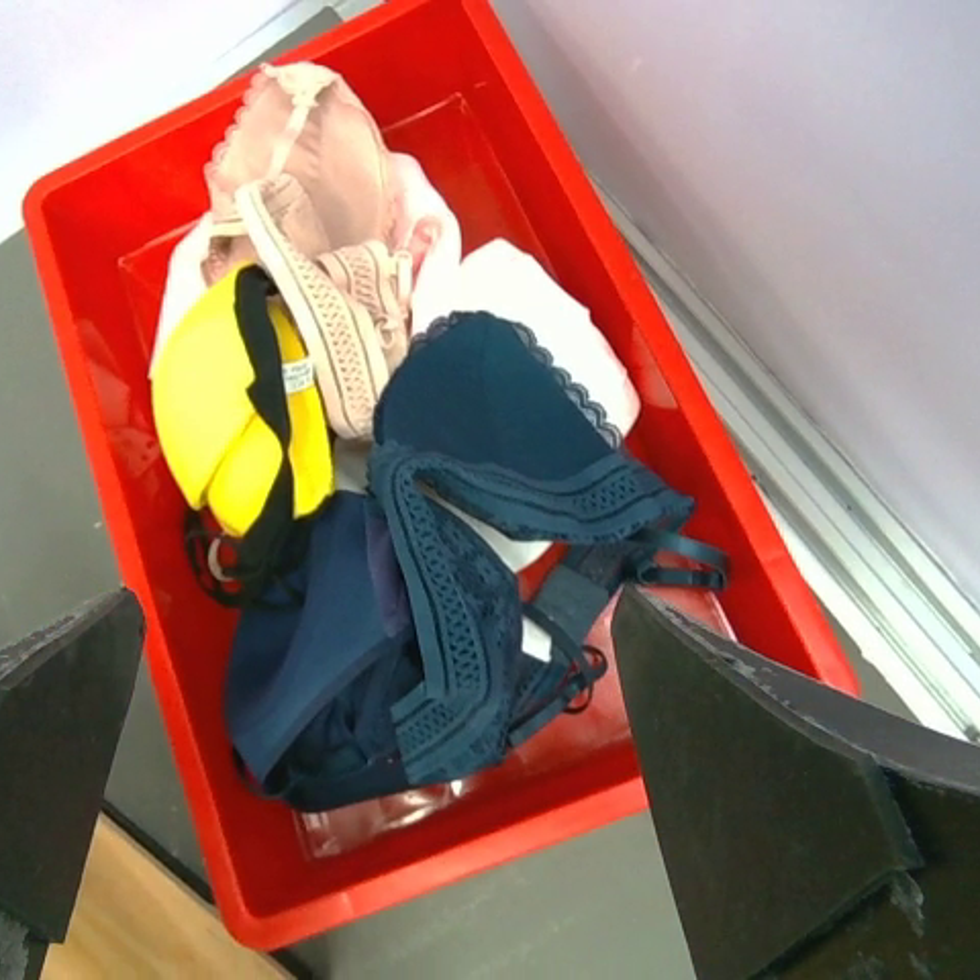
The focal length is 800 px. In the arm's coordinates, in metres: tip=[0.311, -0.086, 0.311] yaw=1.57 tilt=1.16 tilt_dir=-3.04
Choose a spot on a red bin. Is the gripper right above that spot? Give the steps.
Red bin: at (439, 72)
Going straight down, the gripper lands at: (475, 662)
Gap right in the picture: about -0.025 m
Gap up in the picture: about 0.356 m
Picture right, in the arm's axes = (cos(yaw), sin(yaw)) = (cos(1.57), sin(1.57)) = (0.001, 1.000)
Picture up, in the arm's axes = (-sin(yaw), cos(yaw)) = (-1.000, 0.001)
Move = gap right * picture right + gap up * picture up = -0.025 * (0.001, 1.000) + 0.356 * (-1.000, 0.001) = (-0.356, -0.025) m
Target = tip + move = (0.311, -0.086) + (-0.356, -0.025) = (-0.045, -0.111) m
Distance to move = sqrt((-0.356)^2 + (-0.025)^2) = 0.357 m
Lined up (within 0.02 m)? 0.357 >= 0.02, so no
